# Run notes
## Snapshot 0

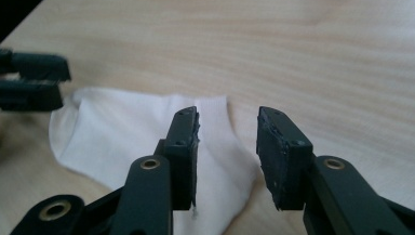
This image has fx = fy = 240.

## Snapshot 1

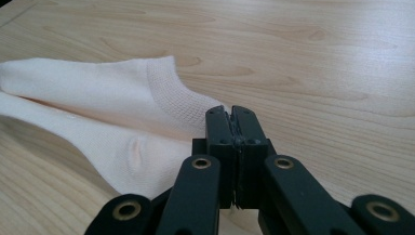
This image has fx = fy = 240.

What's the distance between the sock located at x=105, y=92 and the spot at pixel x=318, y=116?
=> 144 millimeters
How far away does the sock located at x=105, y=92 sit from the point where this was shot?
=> 157 millimeters
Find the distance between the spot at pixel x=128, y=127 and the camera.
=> 162 millimeters
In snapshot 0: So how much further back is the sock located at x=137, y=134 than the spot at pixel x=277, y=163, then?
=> 96 millimeters
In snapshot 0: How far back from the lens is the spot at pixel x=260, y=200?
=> 122 millimeters
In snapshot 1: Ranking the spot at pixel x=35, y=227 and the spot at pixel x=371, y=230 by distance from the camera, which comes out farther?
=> the spot at pixel x=35, y=227
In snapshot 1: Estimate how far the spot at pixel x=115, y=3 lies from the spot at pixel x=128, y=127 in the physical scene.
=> 239 millimeters
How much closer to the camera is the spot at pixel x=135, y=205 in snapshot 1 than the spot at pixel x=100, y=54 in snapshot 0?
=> 194 millimeters
